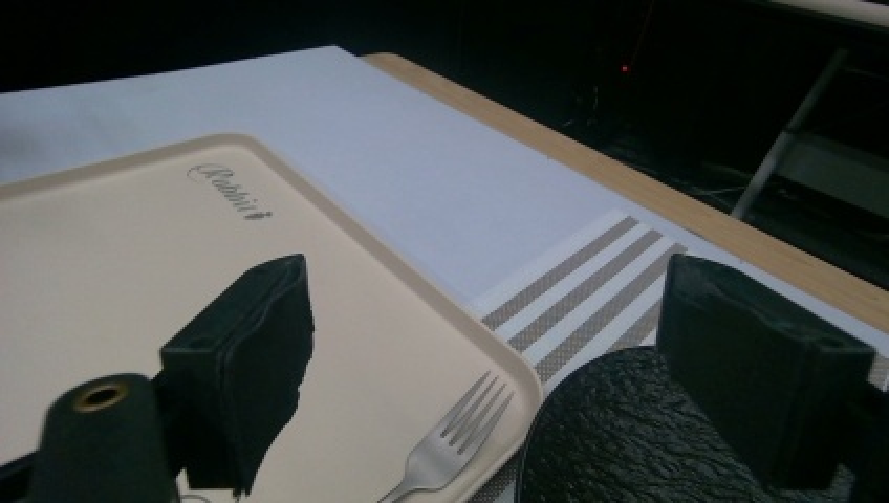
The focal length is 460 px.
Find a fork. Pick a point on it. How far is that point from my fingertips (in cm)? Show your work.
Where the fingertips would meet: pixel (479, 277), depth ≈ 11.2 cm
Fork: pixel (449, 445), depth ≈ 22.5 cm
Ahead = object depth − fingertip depth = 22.5 − 11.2 = 11.3 cm
Right of the fingertips ≈ -0.6 cm
Down from the fingertips ≈ 9.0 cm
Total distance = √(ahead² + right² + down²) = √(11.3² + (-0.6)² + 9.0²) = 14.5 cm
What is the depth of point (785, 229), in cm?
147.2
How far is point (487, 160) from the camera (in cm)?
45.8
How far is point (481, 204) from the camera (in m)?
0.398
